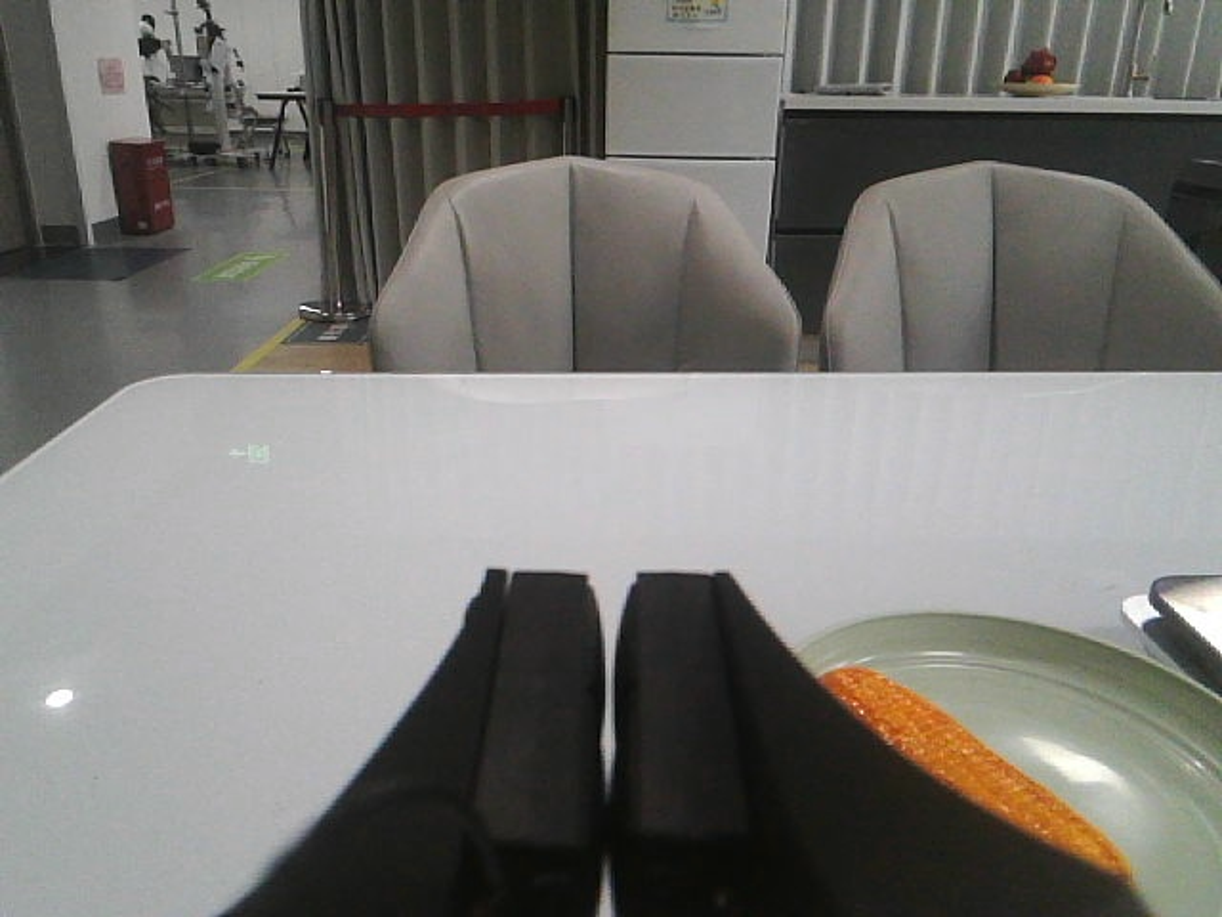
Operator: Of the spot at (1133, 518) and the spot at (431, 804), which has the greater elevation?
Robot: spot at (431, 804)
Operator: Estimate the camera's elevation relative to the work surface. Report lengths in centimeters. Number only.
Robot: 26.7
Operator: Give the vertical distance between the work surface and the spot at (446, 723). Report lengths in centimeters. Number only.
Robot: 21.3
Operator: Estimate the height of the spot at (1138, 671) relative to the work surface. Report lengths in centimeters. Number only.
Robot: 2.9
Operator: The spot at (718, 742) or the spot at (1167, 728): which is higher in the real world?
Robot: spot at (718, 742)
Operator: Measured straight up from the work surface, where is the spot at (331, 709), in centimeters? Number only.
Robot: 0.0
